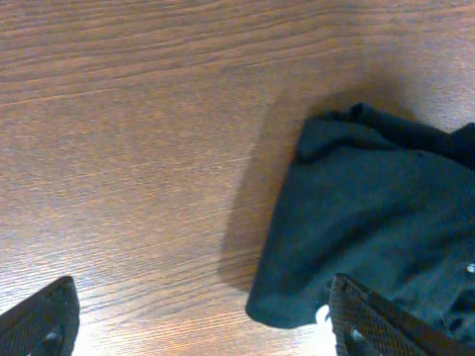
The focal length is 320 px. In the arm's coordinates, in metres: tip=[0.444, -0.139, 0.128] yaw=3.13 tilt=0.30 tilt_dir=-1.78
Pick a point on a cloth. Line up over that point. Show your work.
Cloth: pixel (398, 216)
Spot straight below the gripper: (193, 195)
Error right in the image ≈ 0.143 m
Error up in the image ≈ -0.011 m
Image right, in the arm's axes = (cos(yaw), sin(yaw)) = (cos(3.13), sin(3.13)) = (-1.000, 0.012)
Image up, in the arm's axes = (-sin(yaw), cos(yaw)) = (-0.012, -1.000)
Move = error right · image right + error up · image up = 0.143 · (-1.000, 0.012) + (-0.011) · (-0.012, -1.000) = (-0.143, 0.013) m
New position = tip + move = (0.444, -0.139) + (-0.143, 0.013) = (0.301, -0.126) m
Distance to move = √((-0.143)² + 0.013²) = 0.144 m
Lined up already (within 0.02 m)? 0.144 ≥ 0.02, so no
